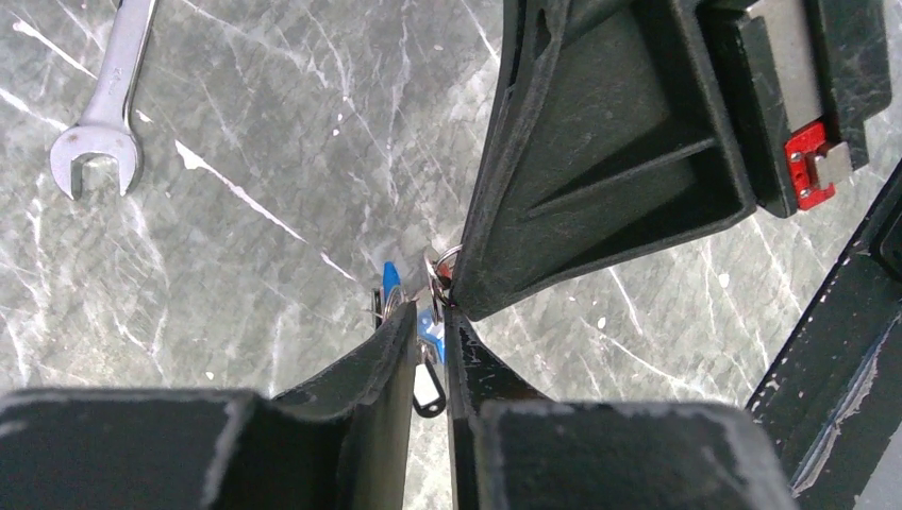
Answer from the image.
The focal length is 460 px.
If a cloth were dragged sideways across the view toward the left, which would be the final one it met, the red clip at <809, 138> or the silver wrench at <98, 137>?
the silver wrench

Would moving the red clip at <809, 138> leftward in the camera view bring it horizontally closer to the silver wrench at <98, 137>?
yes

